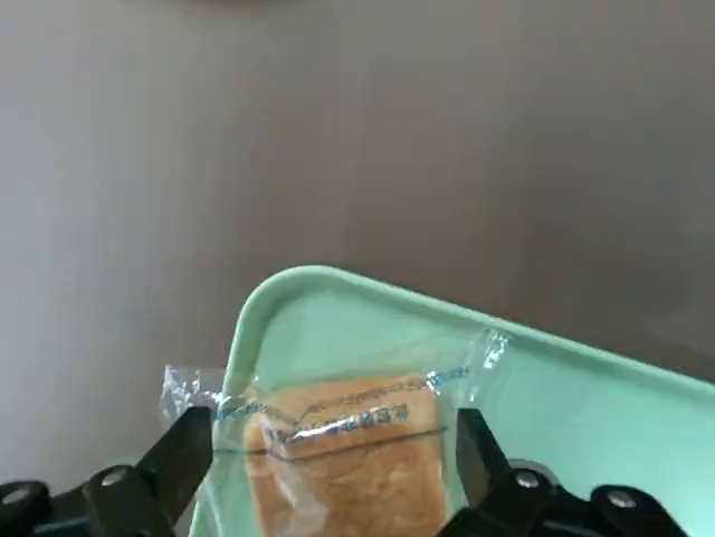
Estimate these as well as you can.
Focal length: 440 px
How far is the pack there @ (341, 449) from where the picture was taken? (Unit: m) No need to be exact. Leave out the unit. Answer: 0.18
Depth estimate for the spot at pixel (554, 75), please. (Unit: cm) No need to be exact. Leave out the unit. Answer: 16
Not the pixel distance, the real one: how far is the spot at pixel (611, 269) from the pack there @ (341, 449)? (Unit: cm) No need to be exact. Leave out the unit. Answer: 13
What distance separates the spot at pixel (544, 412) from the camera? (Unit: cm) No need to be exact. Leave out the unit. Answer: 18
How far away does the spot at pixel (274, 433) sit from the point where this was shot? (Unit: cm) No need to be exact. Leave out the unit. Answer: 18
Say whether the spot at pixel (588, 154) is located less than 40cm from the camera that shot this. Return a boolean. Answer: true
